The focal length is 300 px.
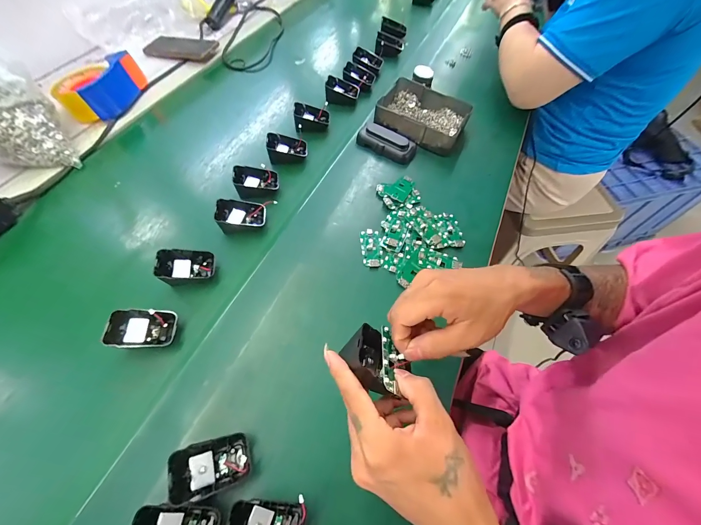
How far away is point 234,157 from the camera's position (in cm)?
54.6

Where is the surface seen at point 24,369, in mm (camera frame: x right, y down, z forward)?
(-564, 185, 519)

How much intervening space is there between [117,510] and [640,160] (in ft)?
5.532

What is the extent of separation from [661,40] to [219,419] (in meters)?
0.835

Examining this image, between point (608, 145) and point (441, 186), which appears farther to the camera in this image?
point (608, 145)

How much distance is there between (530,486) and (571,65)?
0.660 meters

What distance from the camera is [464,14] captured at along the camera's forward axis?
843mm

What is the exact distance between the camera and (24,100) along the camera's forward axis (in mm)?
481

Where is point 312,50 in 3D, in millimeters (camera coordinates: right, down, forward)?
(-104, -575, 812)

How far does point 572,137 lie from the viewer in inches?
25.33

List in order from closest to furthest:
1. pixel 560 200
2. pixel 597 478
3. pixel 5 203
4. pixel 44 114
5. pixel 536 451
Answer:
pixel 597 478 < pixel 536 451 < pixel 5 203 < pixel 44 114 < pixel 560 200

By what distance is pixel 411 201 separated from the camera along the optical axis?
19.34 inches

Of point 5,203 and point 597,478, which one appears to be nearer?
point 597,478

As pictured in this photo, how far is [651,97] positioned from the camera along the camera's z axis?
1.855ft

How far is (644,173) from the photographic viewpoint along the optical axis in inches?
43.20

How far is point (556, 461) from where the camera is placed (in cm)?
31.3

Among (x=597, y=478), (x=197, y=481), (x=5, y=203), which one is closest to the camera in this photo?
(x=597, y=478)

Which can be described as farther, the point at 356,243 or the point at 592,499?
the point at 356,243

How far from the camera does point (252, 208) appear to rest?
1.496ft

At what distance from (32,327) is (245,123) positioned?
1.716 feet

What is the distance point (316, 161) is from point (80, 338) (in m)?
0.555

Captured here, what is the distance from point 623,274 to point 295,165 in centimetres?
48.6

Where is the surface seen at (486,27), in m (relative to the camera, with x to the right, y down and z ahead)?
(0.323, -0.560, 0.713)
